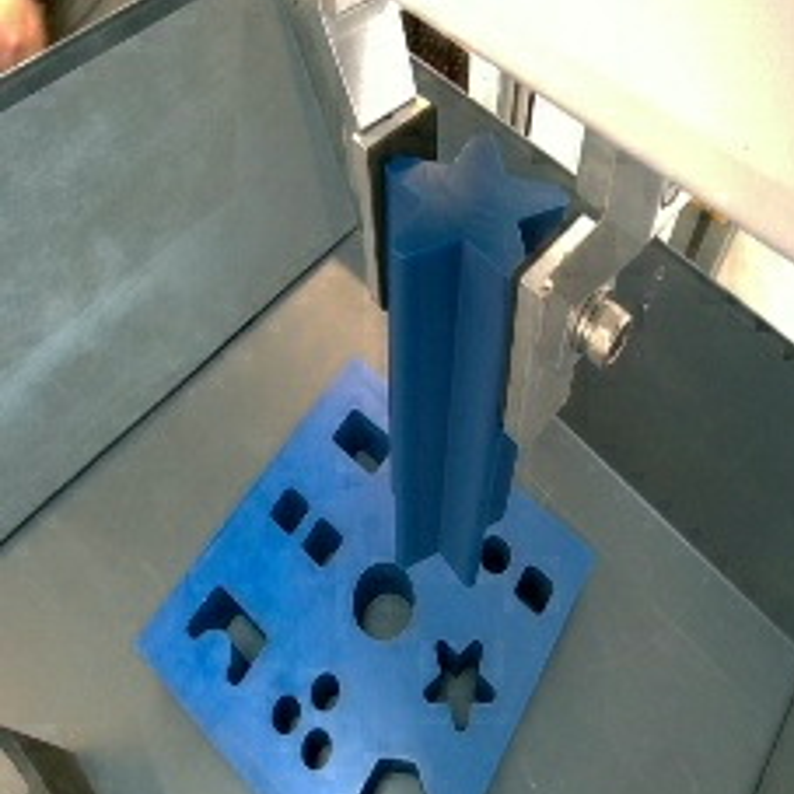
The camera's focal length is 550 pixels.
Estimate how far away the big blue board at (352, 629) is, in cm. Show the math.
Physical size: about 22.4 cm
Edge pixels: (225, 529), (502, 748)
Size in the image = sqrt((502 - 225)^2 + (748 - 529)^2) = 353 px
Depth = focal length * physical size / size in the image = 550 * 22.4 / 353 = 34.9 cm
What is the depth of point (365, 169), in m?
0.133
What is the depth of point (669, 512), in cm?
45.5
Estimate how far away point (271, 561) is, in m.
0.388
